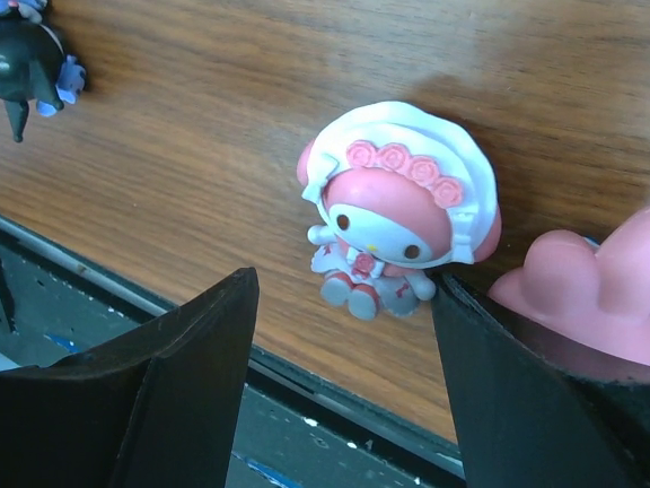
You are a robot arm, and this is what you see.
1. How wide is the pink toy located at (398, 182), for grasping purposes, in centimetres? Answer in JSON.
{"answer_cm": 4.5}
